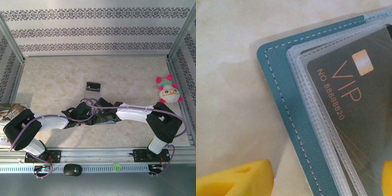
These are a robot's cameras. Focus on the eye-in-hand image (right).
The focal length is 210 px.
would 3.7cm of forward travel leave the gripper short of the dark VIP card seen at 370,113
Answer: No.
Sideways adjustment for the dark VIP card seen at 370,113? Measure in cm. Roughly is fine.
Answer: 2cm right, roughly.
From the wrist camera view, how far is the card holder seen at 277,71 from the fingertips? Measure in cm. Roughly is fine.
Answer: It measures 5cm.
